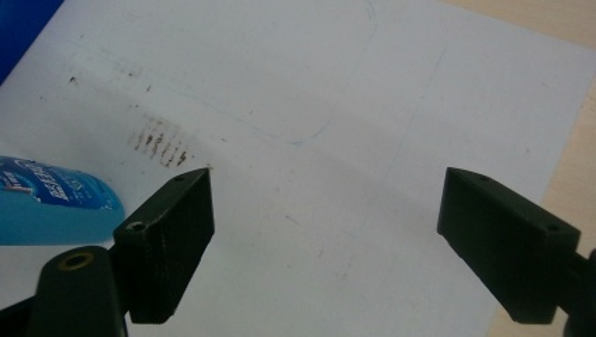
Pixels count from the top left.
(1) Depth of the spot at [269, 187] from the viewer? In cm, please. Just the number.
Solution: 29.2
(2) Of the spot at [103, 115] and the spot at [128, 288], which one is farther from the camera?
Solution: spot at [103, 115]
(3) how far is it the spot at [103, 115] to the spot at [27, 27]
In cm, please. Just the number.
Solution: 15.8
(4) The spot at [307, 120] — depth? In cm, please. Just the number.
Solution: 30.2
(5) Would the spot at [148, 84] be farther from the viewpoint than the spot at [442, 246]? Reply YES or NO.
Solution: YES
(6) Any idea how far the spot at [128, 288] is from the spot at [148, 84]? In cm, please. Just the number.
Solution: 32.2
(7) Find out if the spot at [27, 27] is farther than 70 centimetres from the camera
Reply YES or NO.
Solution: NO
(8) The spot at [269, 187] from the spot at [307, 120], distance? In cm, please. Just the number.
Solution: 7.6
